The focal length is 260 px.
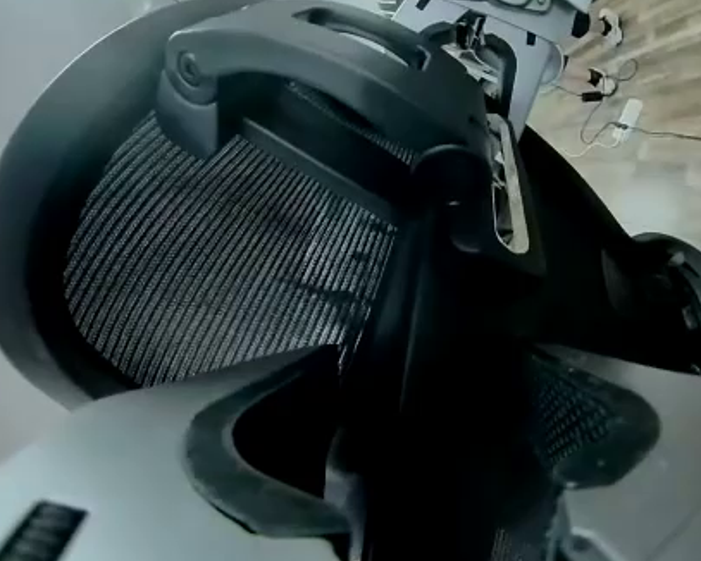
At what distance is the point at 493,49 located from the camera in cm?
11.7

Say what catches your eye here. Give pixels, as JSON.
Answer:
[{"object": "black office chair", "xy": [276, 233]}]

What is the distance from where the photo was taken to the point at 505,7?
0.283ft

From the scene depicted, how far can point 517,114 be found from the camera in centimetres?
13.4

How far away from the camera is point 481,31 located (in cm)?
10.9

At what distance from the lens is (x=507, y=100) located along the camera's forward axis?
13.2cm
